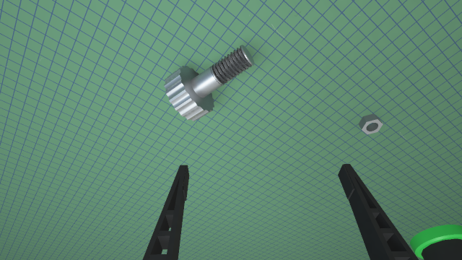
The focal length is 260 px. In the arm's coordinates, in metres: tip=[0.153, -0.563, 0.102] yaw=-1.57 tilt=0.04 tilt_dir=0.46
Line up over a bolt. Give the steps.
Bolt: at (197, 88)
Going straight down, the gripper lands at: (249, 53)
Error right in the image ≈ -0.047 m
Error up in the image ≈ -0.018 m
Image right, in the arm's axes = (cos(yaw), sin(yaw)) = (cos(-1.57), sin(-1.57)) = (0.001, -1.000)
Image up, in the arm's axes = (-sin(yaw), cos(yaw)) = (1.000, 0.001)
Move = error right * image right + error up * image up = -0.047 * (0.001, -1.000) + (-0.018) * (1.000, 0.001) = (-0.018, 0.047) m
Target = tip + move = (0.153, -0.563) + (-0.018, 0.047) = (0.135, -0.516) m
Distance to move = sqrt((-0.018)^2 + 0.047^2) = 0.050 m
Lined up to begin with (within 0.02 m)? 0.050 >= 0.02, so no
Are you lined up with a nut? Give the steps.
Nut: at (372, 126)
Going straight down, the gripper lands at: (249, 53)
Error right in the image ≈ 0.141 m
Error up in the image ≈ -0.083 m
Image right, in the arm's axes = (cos(yaw), sin(yaw)) = (cos(-1.57), sin(-1.57)) = (0.001, -1.000)
Image up, in the arm's axes = (-sin(yaw), cos(yaw)) = (1.000, 0.001)
Move = error right * image right + error up * image up = 0.141 * (0.001, -1.000) + (-0.083) * (1.000, 0.001) = (-0.083, -0.141) m
Target = tip + move = (0.153, -0.563) + (-0.083, -0.141) = (0.070, -0.704) m
Distance to move = sqrt((-0.083)^2 + (-0.141)^2) = 0.164 m
Lined up (within 0.02 m)? 0.164 >= 0.02, so no
